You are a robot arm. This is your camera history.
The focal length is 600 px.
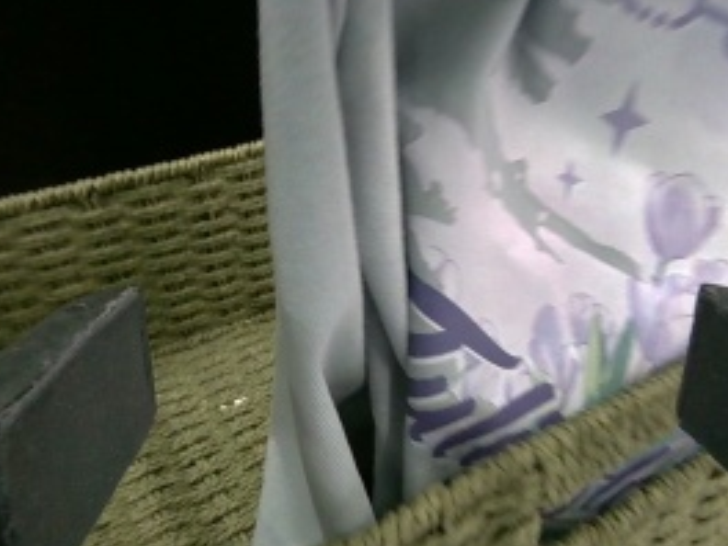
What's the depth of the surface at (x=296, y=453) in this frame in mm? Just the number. 131
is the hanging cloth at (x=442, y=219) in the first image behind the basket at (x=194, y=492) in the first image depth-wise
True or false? false
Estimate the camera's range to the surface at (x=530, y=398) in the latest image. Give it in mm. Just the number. 144
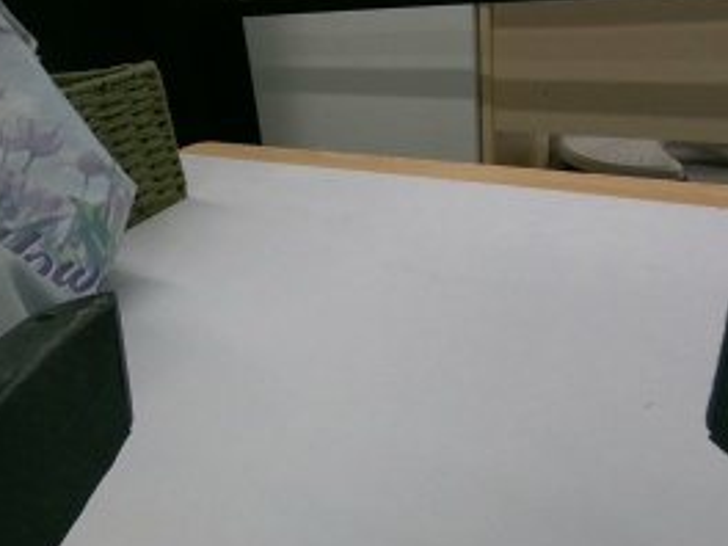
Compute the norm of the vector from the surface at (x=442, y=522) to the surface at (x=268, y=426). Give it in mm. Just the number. 92
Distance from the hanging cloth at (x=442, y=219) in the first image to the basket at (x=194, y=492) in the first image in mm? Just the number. 203
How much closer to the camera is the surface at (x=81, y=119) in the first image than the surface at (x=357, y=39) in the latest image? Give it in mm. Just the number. 1133
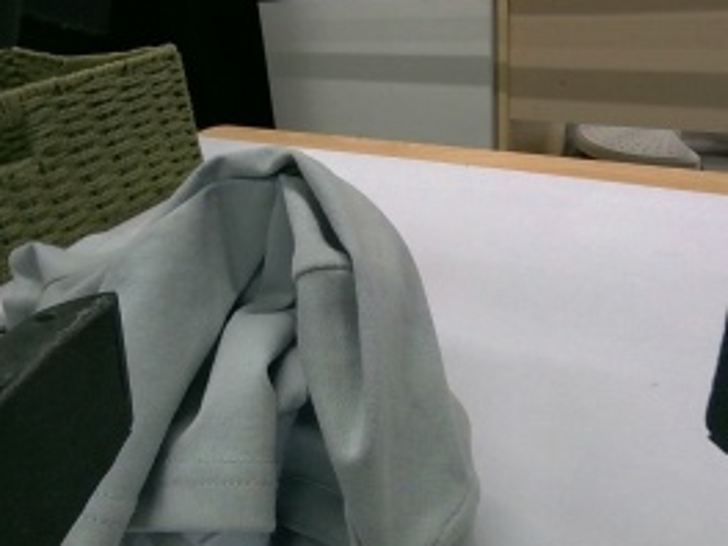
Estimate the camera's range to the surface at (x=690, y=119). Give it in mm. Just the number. 1363
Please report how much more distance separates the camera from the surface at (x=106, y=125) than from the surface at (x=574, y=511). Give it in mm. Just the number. 251
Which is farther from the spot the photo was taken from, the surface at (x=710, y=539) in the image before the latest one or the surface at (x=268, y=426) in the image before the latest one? surface at (x=268, y=426) in the image before the latest one
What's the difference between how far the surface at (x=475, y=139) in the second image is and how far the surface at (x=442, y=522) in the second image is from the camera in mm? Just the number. 1412
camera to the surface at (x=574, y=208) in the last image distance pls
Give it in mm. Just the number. 420
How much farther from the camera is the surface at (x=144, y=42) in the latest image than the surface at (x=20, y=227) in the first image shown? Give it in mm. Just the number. 1265
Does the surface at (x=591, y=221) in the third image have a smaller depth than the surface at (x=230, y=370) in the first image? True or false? false
